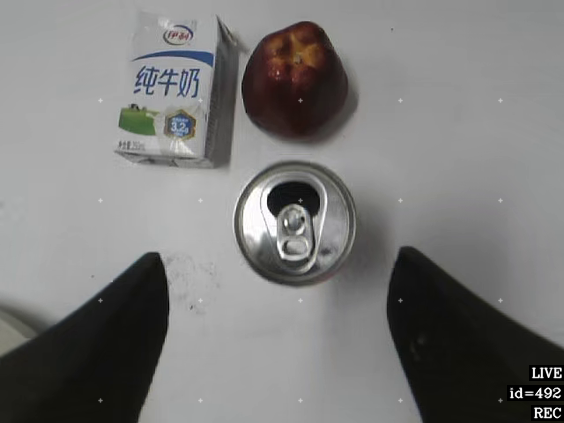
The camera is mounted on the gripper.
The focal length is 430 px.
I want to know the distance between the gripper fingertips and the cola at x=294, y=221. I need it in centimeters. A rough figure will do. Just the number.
6
